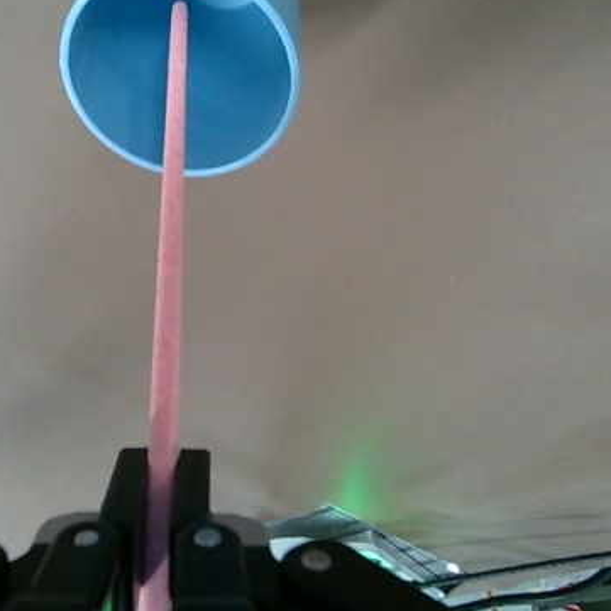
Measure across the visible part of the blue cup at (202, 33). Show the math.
Actual size ≈ 7.3 cm
Endpoints: (63, 33), (298, 33)
Size in the image = 298 - 63 = 235 px
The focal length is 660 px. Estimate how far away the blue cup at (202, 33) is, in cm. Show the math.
Depth = focal length × actual size / size in the image = 660 × 7.3 / 235 = 20.5 cm
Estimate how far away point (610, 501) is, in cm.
55.7
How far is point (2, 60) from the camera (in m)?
0.337
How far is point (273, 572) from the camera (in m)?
0.114
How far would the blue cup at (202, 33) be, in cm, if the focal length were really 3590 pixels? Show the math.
Depth = focal length × actual size / size in the image = 3590 × 7.3 / 235 = 111.5 cm
